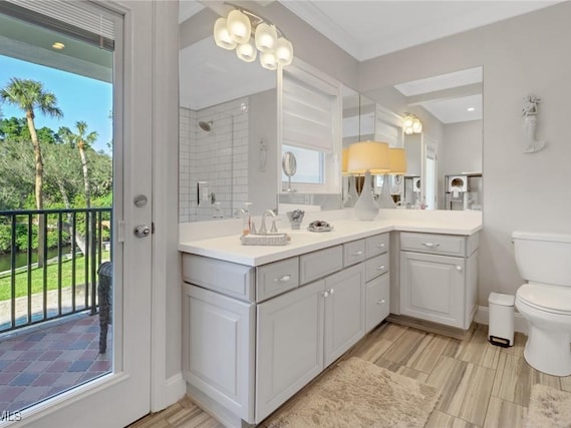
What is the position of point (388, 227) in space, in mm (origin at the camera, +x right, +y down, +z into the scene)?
(795, 101, 2453)

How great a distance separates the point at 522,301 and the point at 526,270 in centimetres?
41

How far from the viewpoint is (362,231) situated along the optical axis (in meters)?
2.15

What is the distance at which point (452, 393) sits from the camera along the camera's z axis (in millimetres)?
1745

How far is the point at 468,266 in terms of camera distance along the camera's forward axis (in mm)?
2311

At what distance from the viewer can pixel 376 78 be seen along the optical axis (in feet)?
10.2

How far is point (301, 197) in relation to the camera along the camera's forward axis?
8.21ft

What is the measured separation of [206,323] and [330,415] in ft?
2.48

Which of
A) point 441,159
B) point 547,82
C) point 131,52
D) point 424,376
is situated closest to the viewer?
point 131,52

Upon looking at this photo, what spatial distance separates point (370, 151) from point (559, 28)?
151 centimetres

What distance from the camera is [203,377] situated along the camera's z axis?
5.00ft

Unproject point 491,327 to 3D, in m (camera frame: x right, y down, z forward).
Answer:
(1.49, 0.83, 2.34)

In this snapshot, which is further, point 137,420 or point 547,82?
point 547,82

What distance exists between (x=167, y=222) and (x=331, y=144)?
179cm

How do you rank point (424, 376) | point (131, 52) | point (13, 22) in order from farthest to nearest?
point (424, 376) → point (131, 52) → point (13, 22)

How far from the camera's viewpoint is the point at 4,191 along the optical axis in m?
1.11

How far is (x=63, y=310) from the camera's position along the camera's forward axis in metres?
1.31

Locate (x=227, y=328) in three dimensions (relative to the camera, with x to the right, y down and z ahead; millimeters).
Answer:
(-265, 517, 1402)

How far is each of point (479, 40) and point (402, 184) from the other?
1.30 metres

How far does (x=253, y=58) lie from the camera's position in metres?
2.02

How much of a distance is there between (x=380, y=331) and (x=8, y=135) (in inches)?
101

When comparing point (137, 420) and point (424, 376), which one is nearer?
point (137, 420)

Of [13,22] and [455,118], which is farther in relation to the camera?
[455,118]
